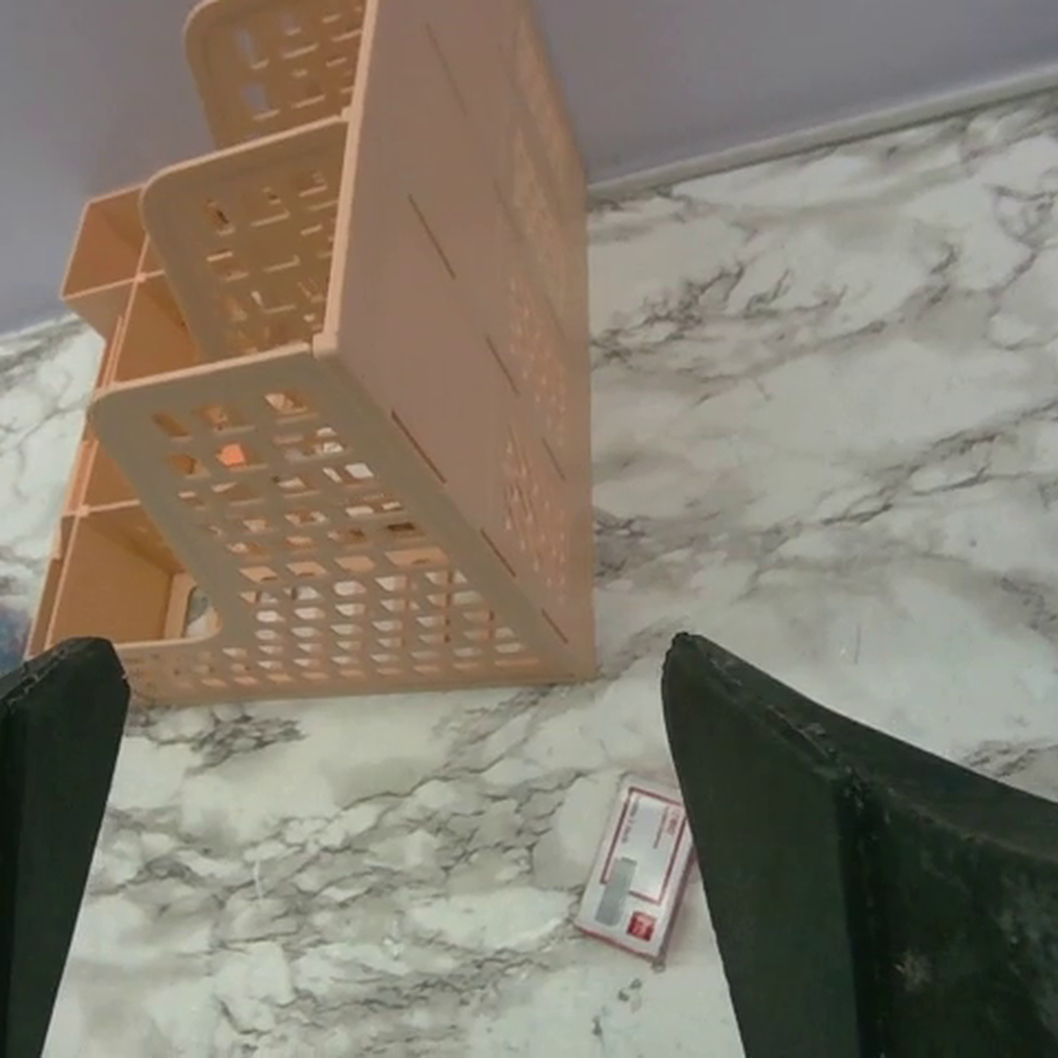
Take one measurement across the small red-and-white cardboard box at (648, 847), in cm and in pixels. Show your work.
Actual size ≈ 6.9 cm
Endpoints: (616, 945), (668, 788)
Size in the image = √((668 - 616)² + (945 - 788)²) = 165 px
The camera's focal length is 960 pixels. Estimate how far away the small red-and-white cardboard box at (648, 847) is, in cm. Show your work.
Depth = focal length × actual size / size in the image = 960 × 6.9 / 165 = 40.1 cm
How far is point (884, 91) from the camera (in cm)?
53.0
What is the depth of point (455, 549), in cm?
33.2
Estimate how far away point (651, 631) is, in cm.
45.8
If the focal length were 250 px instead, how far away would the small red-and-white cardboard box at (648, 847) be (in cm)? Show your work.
Depth = focal length × actual size / size in the image = 250 × 6.9 / 165 = 10.5 cm
